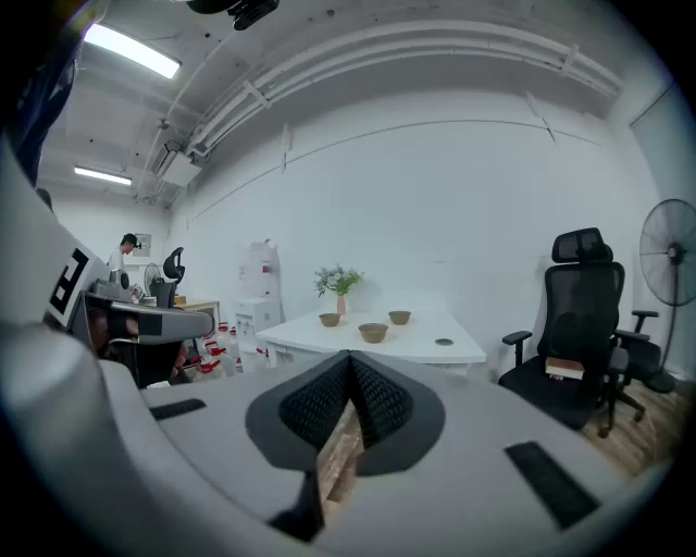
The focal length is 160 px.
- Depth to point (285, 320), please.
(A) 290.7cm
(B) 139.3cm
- (B) 139.3cm
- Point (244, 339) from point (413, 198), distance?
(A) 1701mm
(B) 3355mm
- (A) 1701mm
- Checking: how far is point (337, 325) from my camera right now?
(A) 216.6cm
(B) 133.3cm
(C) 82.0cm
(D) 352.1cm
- (C) 82.0cm
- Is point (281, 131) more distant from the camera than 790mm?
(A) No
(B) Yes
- (B) Yes
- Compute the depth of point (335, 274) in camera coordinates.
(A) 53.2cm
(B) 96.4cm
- (B) 96.4cm
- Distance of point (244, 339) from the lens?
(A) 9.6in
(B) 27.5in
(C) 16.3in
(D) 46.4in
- (D) 46.4in
